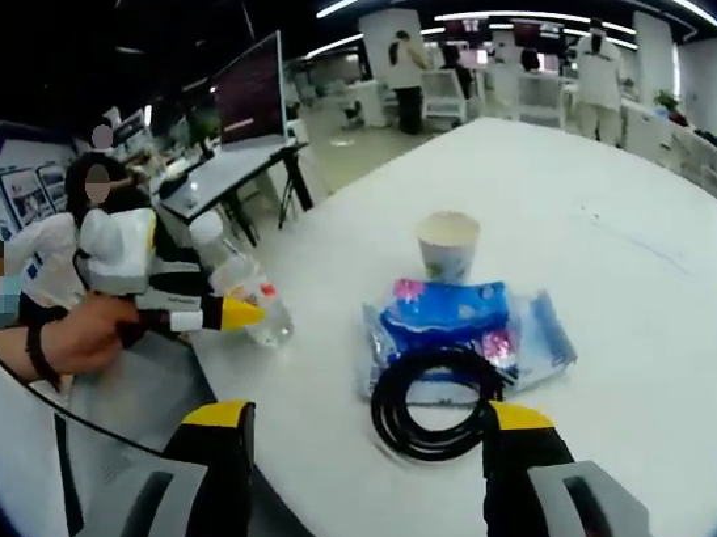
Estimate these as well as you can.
<question>Estimate the camera's range to pixel <211, 318>.
a) 233 mm b) 1150 mm c) 676 mm d) 397 mm</question>
<answer>a) 233 mm</answer>
<question>Estimate the camera's range to the paper cup at <448, 244>.
a) 272 mm b) 92 mm c) 467 mm d) 158 mm</question>
<answer>a) 272 mm</answer>
<question>Estimate the camera's range to the blue packet at <454, 320>.
a) 142 mm b) 254 mm</question>
<answer>b) 254 mm</answer>
<question>Estimate the camera's range to pixel <401, 43>.
a) 1148 mm b) 2302 mm</question>
<answer>b) 2302 mm</answer>
<question>Estimate the camera's range to pixel <522, 322>.
a) 256 mm b) 404 mm</question>
<answer>a) 256 mm</answer>
